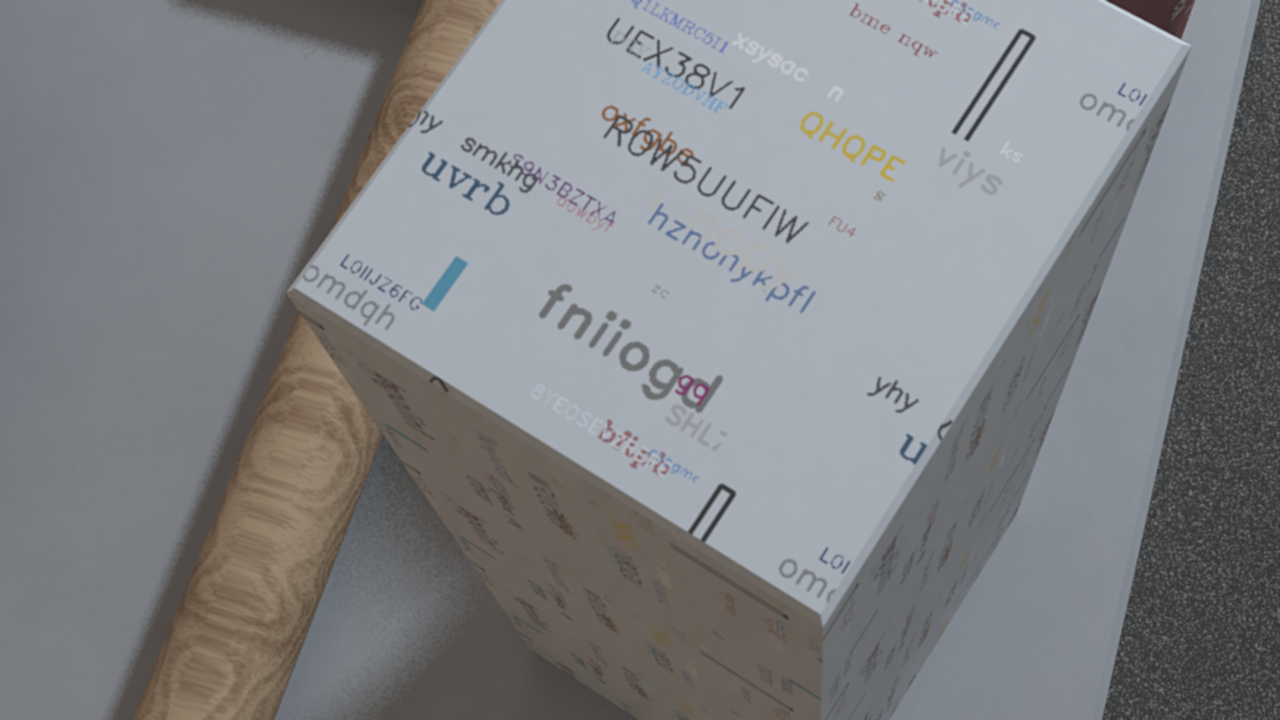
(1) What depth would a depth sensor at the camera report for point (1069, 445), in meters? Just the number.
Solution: 0.413
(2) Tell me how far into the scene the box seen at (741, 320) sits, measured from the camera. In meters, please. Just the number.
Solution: 0.213
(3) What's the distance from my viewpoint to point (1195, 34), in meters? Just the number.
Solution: 0.439
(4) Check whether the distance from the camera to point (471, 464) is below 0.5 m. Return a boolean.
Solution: true
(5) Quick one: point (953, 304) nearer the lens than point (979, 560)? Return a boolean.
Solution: true
